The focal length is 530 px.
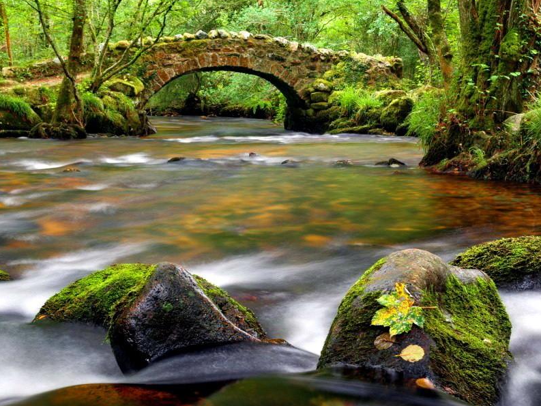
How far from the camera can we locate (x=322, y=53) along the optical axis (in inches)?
711

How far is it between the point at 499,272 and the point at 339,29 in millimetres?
23458

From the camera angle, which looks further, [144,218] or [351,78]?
[351,78]

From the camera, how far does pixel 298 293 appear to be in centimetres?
298

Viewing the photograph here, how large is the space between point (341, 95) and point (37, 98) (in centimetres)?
903

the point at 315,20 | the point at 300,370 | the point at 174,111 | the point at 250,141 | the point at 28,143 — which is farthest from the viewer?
the point at 174,111

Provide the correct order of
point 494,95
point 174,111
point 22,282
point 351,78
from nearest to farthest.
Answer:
point 22,282, point 494,95, point 351,78, point 174,111

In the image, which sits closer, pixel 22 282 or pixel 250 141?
pixel 22 282

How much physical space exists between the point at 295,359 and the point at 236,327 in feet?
0.88

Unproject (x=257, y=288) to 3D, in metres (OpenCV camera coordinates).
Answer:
(-0.08, 0.49, 3.04)

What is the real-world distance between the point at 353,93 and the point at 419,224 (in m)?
12.6

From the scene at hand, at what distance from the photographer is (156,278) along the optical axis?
80.6 inches

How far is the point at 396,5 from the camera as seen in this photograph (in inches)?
466

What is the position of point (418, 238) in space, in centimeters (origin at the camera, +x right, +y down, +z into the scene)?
(113, 27, 408)

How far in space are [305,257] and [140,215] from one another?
2.05 metres

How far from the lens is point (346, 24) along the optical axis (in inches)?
963

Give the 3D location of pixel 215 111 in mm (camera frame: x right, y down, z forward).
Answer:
(-2855, -4774, 27243)

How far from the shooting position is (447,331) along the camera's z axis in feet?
6.19

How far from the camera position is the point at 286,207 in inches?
211

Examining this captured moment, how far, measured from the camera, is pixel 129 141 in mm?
12453

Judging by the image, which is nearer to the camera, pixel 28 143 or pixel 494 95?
pixel 494 95

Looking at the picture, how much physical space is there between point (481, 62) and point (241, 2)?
20.2 metres

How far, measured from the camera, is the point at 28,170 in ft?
25.3
